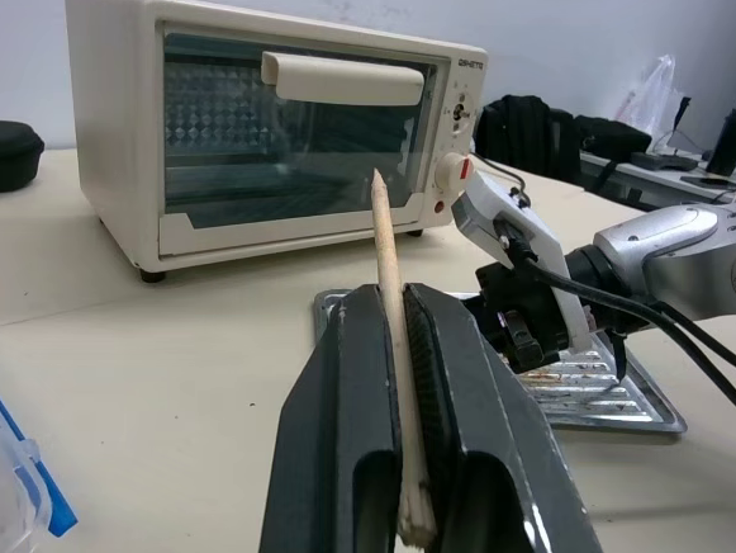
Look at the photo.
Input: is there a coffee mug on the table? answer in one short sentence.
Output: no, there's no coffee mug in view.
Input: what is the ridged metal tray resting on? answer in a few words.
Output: on the table
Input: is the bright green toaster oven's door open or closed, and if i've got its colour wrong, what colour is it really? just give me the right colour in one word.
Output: cream
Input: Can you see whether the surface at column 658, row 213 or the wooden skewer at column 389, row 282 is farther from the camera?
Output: My answer is the surface at column 658, row 213.
